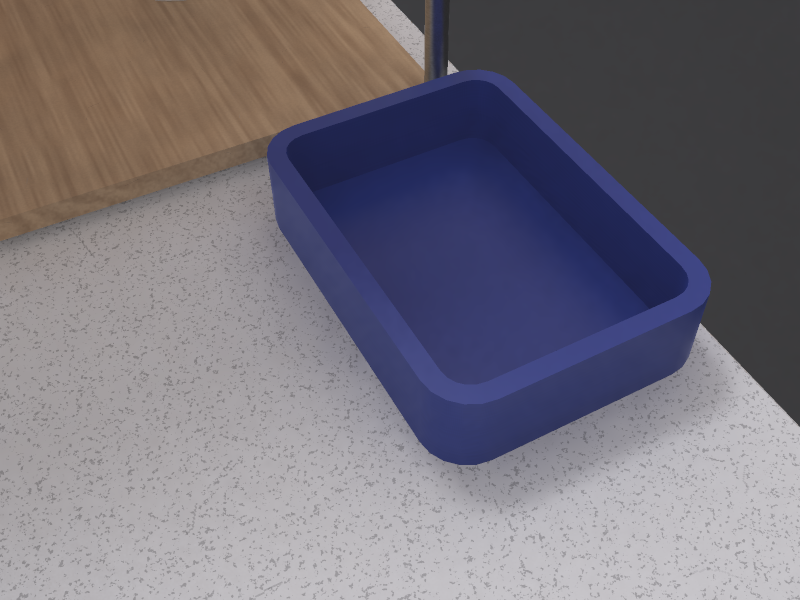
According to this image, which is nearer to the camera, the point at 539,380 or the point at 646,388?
the point at 539,380

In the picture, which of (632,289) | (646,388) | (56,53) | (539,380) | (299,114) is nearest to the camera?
(539,380)

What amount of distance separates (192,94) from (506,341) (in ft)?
0.582

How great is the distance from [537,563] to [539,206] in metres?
0.147

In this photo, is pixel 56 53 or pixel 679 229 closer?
pixel 56 53

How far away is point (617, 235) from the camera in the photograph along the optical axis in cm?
33.8

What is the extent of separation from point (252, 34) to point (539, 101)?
111.9cm

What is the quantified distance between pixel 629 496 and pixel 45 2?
350mm

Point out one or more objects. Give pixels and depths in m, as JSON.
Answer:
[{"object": "tray", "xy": [483, 262], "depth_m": 0.353}]

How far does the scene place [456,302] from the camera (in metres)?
0.340

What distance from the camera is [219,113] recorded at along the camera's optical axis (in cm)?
39.8

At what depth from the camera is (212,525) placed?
28.5cm

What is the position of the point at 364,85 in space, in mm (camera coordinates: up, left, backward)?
(91, 15, -410)

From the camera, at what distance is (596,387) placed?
0.301 metres

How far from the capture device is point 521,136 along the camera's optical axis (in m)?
0.374

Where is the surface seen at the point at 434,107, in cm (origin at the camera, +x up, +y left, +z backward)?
(7.5, -1.4, -38.1)

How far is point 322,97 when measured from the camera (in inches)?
15.95

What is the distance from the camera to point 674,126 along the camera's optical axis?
1459 mm
